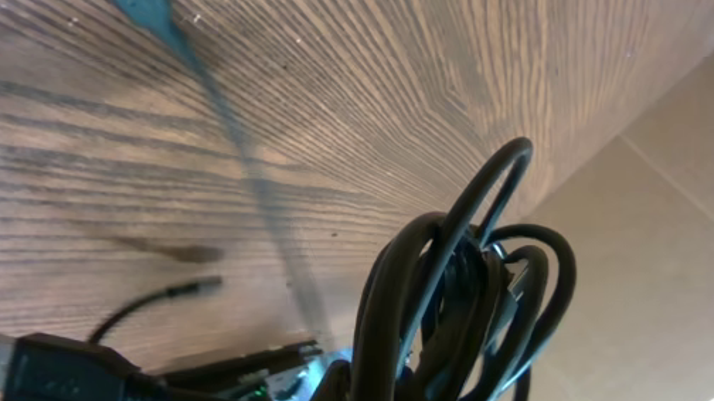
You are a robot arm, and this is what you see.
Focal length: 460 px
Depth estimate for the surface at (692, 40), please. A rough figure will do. 24in.
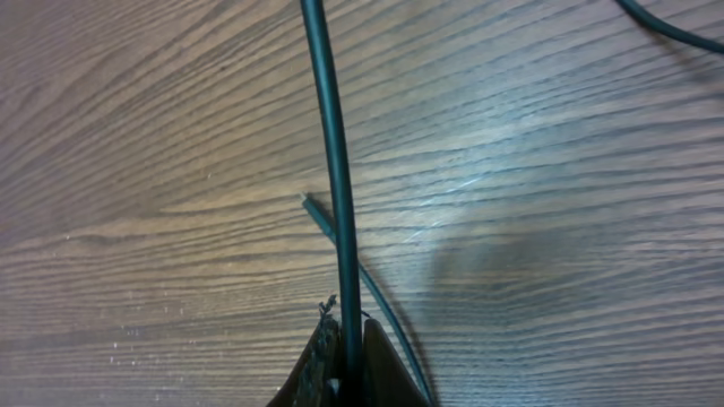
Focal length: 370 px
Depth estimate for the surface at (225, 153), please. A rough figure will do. 9in.
